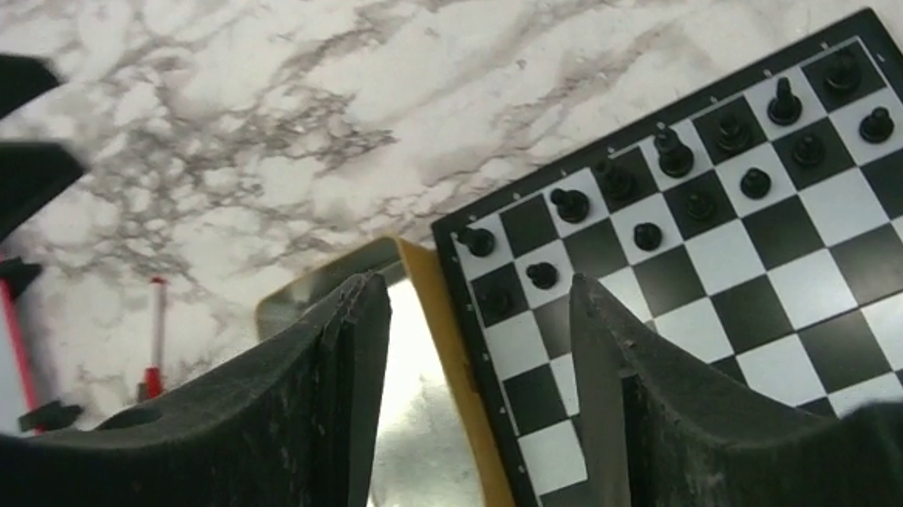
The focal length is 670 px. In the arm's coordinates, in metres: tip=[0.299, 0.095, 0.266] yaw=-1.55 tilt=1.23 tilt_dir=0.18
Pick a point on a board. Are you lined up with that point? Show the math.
Board: at (854, 286)
Going straight down, the gripper lands at: (678, 371)
Offset right in the image ~ 0.091 m
Offset up in the image ~ 0.035 m
Image right, in the arm's axes = (cos(yaw), sin(yaw)) = (cos(-1.55), sin(-1.55)) = (0.021, -1.000)
Image up, in the arm's axes = (-sin(yaw), cos(yaw)) = (1.000, 0.021)
Move = offset right * image right + offset up * image up = 0.091 * (0.021, -1.000) + 0.035 * (1.000, 0.021) = (0.037, -0.090) m
Goal = tip + move = (0.299, 0.095) + (0.037, -0.090) = (0.336, 0.005) m
Distance to move = sqrt(0.037**2 + (-0.090)**2) = 0.097 m
Lined up (within 0.02 m)? 0.097 >= 0.02, so no
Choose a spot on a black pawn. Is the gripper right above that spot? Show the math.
Black pawn: at (571, 201)
Going straight down, the gripper lands at: (678, 371)
Offset right in the image ~ -0.047 m
Offset up in the image ~ 0.094 m
Image right, in the arm's axes = (cos(yaw), sin(yaw)) = (cos(-1.55), sin(-1.55)) = (0.021, -1.000)
Image up, in the arm's axes = (-sin(yaw), cos(yaw)) = (1.000, 0.021)
Move = offset right * image right + offset up * image up = -0.047 * (0.021, -1.000) + 0.094 * (1.000, 0.021) = (0.093, 0.049) m
Goal = tip + move = (0.299, 0.095) + (0.093, 0.049) = (0.392, 0.144) m
Distance to move = sqrt(0.093**2 + 0.049**2) = 0.105 m
Lined up (within 0.02 m)? 0.105 >= 0.02, so no
